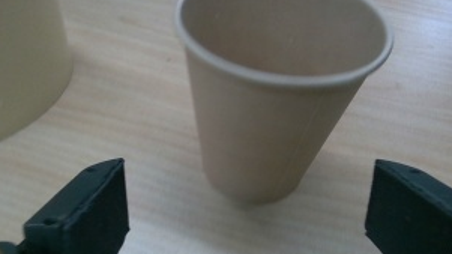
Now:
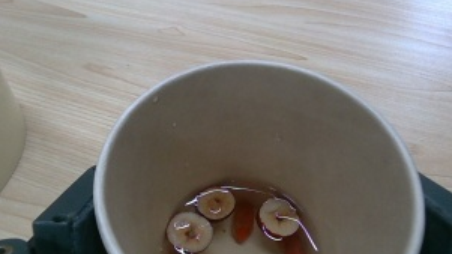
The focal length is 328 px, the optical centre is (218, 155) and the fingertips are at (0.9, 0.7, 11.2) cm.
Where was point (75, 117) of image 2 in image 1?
[114, 54]
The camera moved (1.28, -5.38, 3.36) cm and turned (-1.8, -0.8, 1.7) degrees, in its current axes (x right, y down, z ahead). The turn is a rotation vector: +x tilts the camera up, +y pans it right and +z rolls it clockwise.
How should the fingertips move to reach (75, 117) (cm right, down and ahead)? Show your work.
Same point in image 1: (114, 54)
Lens distortion: small
Without the rotation = (114, 54) rotated by (1.8, 0.8, -1.7) degrees = (115, 46)
Disparity in y = 46 - 117 = -71 px
Pixels from centre = 46 - 155 = -109 px
Depth = (focal length * move down - pixels from centre * move ahead) / disparity = (328 * (-5.38) - (-109) * 3.36) / (-71) = (-1764.64 - (-366.24)) / (-71) = -1398.4 / (-71) = 19.7 cm
Right of the camera = (x - centre x) * depth / focal length = (75 - 218) * 19.7 / 328 = -8.6 cm
Down from the camera = (y - centre y) * depth / focal length = (117 - 155) * 19.7 / 328 = -2.3 cm
Offset = (right, down, depth) - fingertips = (-8.6, -2.3, 19.7) - (0.9, 0.7, 11.2) = (-9.5, -3.0, 8.5) cm
Between the fingers? no
